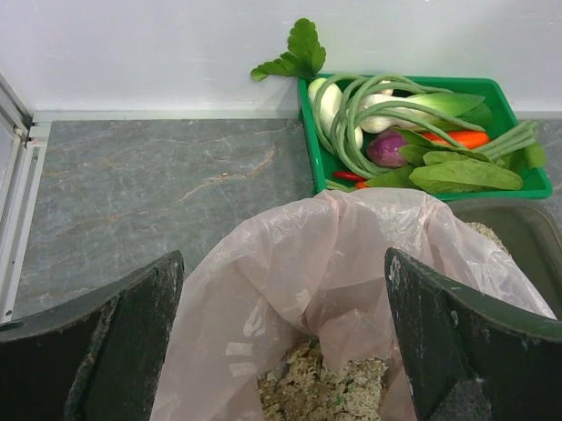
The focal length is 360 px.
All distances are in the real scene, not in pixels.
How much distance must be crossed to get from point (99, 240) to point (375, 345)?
14.60 inches

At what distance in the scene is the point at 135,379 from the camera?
0.341 feet

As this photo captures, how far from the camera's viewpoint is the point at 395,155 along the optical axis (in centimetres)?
51.5

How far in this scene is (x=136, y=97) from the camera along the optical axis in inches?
22.72

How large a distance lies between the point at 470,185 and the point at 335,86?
248 mm

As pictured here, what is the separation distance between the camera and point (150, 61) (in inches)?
20.68

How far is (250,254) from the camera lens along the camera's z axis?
211mm

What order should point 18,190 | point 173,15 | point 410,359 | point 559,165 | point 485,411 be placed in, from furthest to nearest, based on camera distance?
point 559,165
point 18,190
point 173,15
point 410,359
point 485,411

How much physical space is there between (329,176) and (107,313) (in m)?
0.475

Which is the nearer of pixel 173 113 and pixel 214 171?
pixel 214 171

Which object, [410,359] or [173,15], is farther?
[173,15]

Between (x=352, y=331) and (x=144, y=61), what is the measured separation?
46.7 centimetres

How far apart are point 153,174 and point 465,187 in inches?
17.82

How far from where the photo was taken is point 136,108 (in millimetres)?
588

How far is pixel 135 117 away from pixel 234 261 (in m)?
0.462

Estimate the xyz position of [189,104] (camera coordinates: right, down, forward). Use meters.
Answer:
(-0.153, -0.177, 0.597)

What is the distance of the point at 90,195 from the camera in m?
0.506

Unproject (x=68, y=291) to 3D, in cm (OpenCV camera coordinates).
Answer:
(-26.2, 10.0, 44.2)

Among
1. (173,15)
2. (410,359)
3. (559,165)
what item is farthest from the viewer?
(559,165)

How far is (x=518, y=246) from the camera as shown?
0.512m

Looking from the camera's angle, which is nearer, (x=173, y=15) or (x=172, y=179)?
(x=173, y=15)

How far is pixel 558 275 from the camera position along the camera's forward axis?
462 millimetres

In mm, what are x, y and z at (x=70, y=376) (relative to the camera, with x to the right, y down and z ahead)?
(-43, 34, 73)
